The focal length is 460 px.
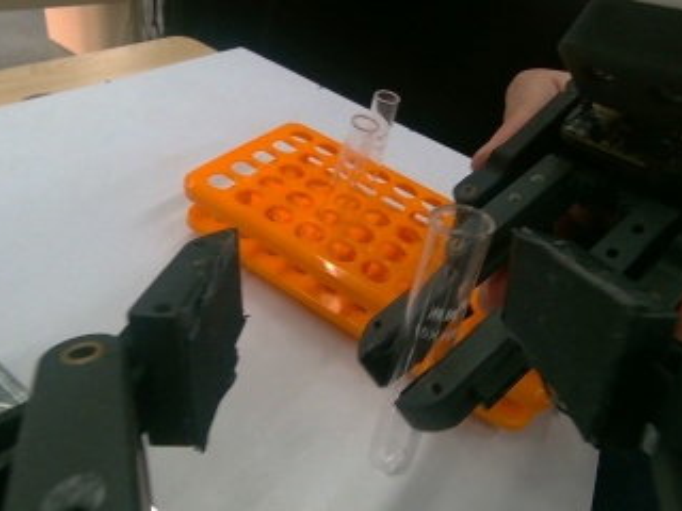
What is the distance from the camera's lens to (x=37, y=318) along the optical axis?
237 millimetres

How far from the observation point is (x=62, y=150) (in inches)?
13.58

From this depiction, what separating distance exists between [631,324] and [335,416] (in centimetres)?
19.2

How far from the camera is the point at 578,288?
78 mm

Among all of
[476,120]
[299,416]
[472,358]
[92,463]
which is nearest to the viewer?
[92,463]

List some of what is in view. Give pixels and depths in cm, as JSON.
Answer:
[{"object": "orange rack", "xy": [303, 213], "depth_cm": 27.8}, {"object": "test tube", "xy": [435, 309], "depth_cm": 11.5}]

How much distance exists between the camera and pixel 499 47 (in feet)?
3.17

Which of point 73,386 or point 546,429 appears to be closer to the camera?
point 73,386

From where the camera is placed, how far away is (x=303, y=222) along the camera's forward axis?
0.27 meters

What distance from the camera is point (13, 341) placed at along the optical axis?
0.733 ft

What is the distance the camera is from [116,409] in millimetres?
56

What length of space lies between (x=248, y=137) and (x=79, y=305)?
0.744 ft

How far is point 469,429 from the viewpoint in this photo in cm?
25.3

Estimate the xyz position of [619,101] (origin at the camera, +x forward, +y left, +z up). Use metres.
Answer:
(0.128, -0.076, 0.042)

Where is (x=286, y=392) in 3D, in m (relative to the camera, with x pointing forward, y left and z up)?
(0.242, 0.029, -0.072)

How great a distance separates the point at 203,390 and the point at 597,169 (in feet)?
0.43

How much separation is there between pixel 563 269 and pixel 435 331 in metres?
0.04
